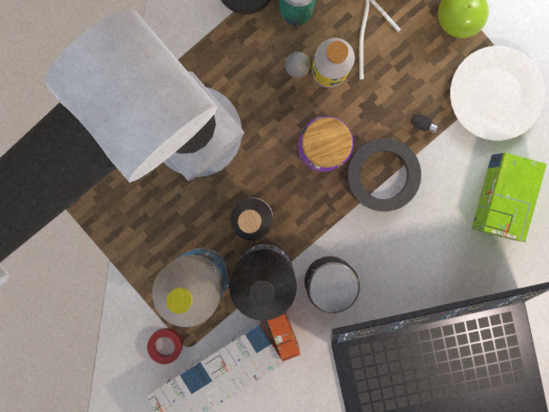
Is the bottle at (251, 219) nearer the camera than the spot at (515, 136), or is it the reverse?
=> The bottle at (251, 219)
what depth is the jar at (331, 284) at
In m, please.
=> 1.2 meters
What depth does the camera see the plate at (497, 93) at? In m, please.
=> 1.3 meters
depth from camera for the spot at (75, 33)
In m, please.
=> 2.0 meters
